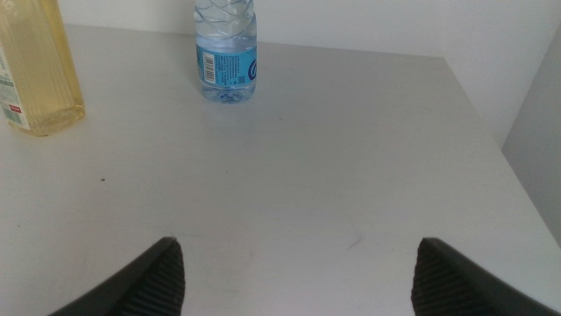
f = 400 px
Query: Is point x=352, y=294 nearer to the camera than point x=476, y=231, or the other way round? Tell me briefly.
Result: It looks like point x=352, y=294 is nearer.
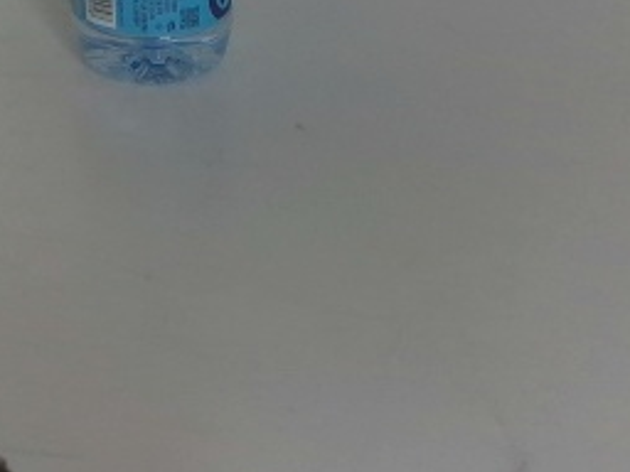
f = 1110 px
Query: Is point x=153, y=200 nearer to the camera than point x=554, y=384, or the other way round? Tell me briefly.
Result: It looks like point x=554, y=384 is nearer.
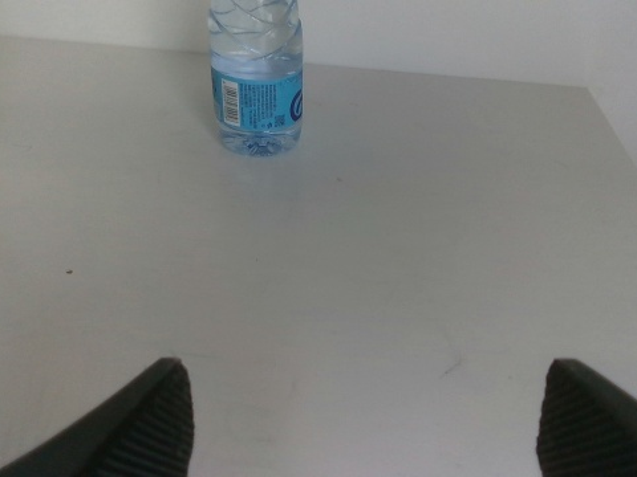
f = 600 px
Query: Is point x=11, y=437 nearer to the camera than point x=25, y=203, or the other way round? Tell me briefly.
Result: It looks like point x=11, y=437 is nearer.
